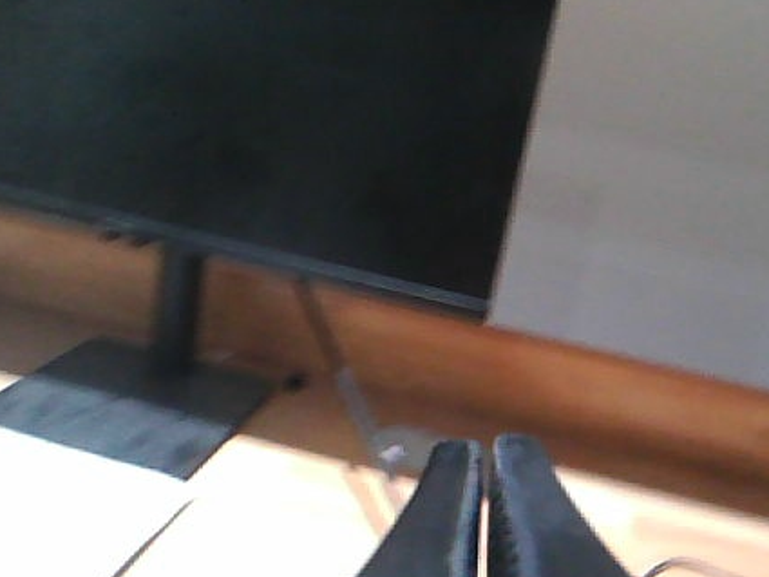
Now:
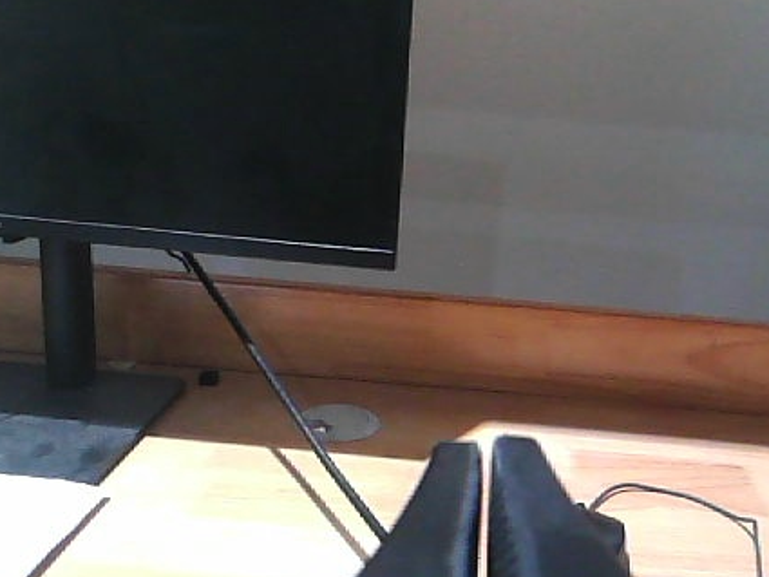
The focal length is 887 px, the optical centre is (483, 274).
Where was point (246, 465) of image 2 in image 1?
[322, 480]
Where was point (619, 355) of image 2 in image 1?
[692, 419]
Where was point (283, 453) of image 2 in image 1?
[356, 472]
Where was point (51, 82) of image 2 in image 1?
[195, 107]
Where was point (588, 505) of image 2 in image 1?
[640, 576]
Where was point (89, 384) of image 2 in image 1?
[188, 373]
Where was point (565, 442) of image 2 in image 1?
[624, 505]
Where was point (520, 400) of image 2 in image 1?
[587, 448]
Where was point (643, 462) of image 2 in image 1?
[698, 538]
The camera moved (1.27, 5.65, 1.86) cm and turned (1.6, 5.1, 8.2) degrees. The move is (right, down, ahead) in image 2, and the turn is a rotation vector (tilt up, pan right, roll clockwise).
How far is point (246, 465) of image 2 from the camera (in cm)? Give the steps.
Match in image 1: (322, 480)
Lens distortion: small
Without the rotation = (322, 480) rotated by (-1.6, -5.1, -8.2) degrees = (272, 538)
Disparity in y = 538 - 465 = 73 px
Pixels from centre = 538 - 274 = 264 px
Depth = (focal length * move down - pixels from centre * move ahead) / disparity = (887 * 5.65 - 264 * 1.86) / 73 = (5011.55 - 491.04) / 73 = 4520.51 / 73 = 61.9 cm
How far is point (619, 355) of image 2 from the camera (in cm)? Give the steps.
Match in image 1: (692, 419)
Lens distortion: small
Without the rotation = (692, 419) rotated by (-1.6, -5.1, -8.2) degrees = (631, 416)
Disparity in y = 416 - 355 = 61 px
Pixels from centre = 416 - 274 = 142 px
Depth = (focal length * move down - pixels from centre * move ahead) / disparity = (887 * 5.65 - 142 * 1.86) / 61 = (5011.55 - 264.12) / 61 = 4747.43 / 61 = 77.8 cm
